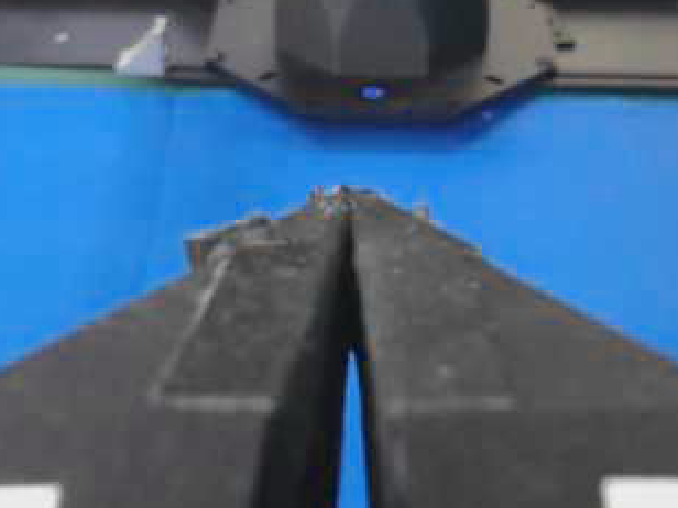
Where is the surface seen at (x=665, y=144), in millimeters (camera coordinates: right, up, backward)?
(177, 60, -771)

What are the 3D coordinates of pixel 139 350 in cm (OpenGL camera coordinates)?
(-1.3, -0.6, -9.2)

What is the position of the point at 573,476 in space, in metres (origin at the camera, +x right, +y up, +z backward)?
(0.012, -0.011, -0.074)

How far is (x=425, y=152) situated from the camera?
0.760m

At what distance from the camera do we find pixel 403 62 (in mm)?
795

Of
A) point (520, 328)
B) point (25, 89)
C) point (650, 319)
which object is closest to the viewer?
point (520, 328)

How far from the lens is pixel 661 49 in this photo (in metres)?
0.869

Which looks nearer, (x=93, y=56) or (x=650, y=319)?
(x=650, y=319)

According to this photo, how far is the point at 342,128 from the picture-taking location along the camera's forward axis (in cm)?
78.2

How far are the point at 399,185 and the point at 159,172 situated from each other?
0.125m

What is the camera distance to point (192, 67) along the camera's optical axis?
839 mm

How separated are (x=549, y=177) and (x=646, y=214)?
0.057 m

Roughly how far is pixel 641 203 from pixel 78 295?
28.3 centimetres

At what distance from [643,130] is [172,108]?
262 millimetres

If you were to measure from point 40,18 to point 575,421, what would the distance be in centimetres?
85.9

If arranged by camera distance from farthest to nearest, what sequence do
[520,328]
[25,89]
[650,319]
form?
[25,89], [650,319], [520,328]

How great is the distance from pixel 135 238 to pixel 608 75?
30.8 centimetres

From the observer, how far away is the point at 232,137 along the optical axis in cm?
77.2

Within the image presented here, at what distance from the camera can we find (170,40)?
2.855 ft

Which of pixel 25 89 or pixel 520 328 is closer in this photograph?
pixel 520 328

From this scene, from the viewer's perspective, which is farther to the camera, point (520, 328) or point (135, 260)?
point (135, 260)

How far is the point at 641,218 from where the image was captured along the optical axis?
70.8 cm

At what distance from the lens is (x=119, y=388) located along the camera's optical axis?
0.280 ft
